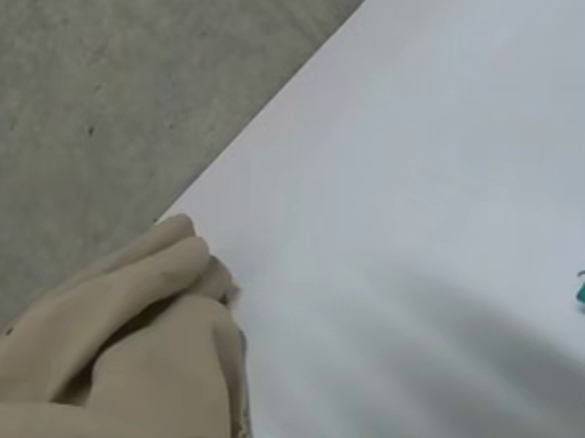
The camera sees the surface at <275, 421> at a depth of 35.6 cm.
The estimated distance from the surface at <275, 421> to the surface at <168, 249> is 11.9 cm.
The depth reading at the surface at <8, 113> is 63.8 cm.
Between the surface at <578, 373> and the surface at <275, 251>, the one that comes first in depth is the surface at <578, 373>.
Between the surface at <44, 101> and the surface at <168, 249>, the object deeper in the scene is the surface at <44, 101>.
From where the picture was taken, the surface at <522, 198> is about 33.8 cm away.
